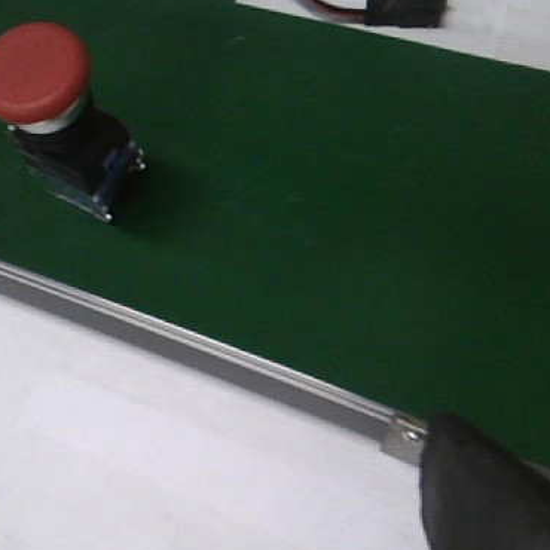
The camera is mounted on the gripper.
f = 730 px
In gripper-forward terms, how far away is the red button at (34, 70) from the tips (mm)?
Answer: 147 millimetres
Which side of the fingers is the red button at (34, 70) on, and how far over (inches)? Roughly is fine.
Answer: 2 inches left
